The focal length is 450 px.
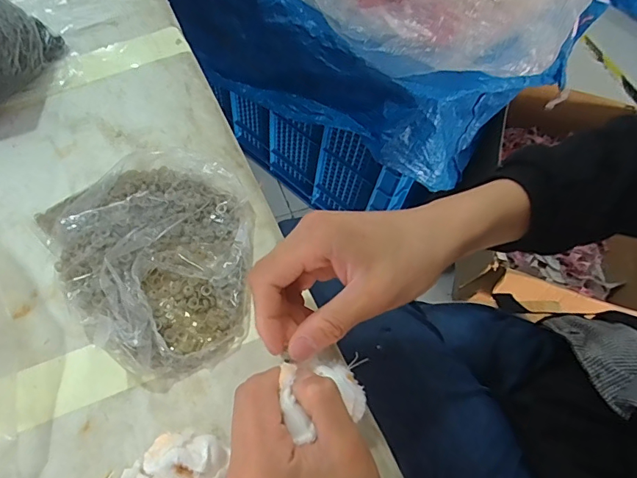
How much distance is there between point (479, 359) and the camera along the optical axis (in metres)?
0.471

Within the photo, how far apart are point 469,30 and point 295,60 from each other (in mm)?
300

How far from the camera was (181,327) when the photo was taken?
1.112ft

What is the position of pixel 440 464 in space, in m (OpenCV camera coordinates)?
(0.105, 0.196, 0.401)

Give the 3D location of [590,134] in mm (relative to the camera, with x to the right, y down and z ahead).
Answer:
(200, -77, 350)

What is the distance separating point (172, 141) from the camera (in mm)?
420

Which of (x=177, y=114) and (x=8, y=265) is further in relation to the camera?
(x=177, y=114)

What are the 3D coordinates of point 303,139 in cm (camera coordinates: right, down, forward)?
(-3.5, -22.9, 103.3)

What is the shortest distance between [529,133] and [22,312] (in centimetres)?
120.7

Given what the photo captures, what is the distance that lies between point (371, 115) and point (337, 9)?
182mm

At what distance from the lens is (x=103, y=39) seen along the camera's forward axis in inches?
18.63

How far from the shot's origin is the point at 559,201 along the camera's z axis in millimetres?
323

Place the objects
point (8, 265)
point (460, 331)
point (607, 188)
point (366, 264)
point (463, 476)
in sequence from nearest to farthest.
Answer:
1. point (366, 264)
2. point (607, 188)
3. point (8, 265)
4. point (463, 476)
5. point (460, 331)

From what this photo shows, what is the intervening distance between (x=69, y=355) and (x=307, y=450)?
0.665 ft

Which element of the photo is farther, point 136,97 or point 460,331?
point 460,331

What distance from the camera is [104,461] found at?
0.298 m

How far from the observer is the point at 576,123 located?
3.838ft

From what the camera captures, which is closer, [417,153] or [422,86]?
[422,86]

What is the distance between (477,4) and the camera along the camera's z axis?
704 millimetres

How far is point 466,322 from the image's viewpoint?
20.26 inches

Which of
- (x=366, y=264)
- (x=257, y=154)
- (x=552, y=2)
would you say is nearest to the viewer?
(x=366, y=264)

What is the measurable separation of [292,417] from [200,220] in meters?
0.190

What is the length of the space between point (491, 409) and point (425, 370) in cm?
7.5
